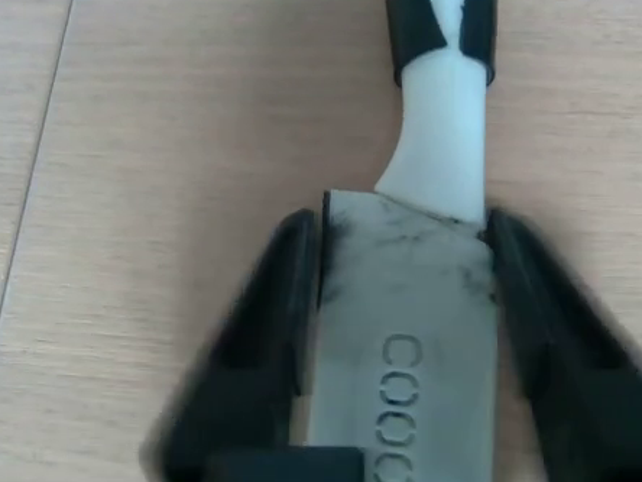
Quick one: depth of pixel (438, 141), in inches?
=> About 4.7 inches.
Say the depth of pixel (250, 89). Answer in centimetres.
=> About 15.8 centimetres.
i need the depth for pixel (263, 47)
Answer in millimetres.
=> About 159 millimetres.
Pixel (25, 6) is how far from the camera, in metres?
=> About 0.172 metres.
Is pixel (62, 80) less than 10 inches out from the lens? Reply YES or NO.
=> YES.
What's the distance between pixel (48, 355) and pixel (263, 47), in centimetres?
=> About 11.7 centimetres.
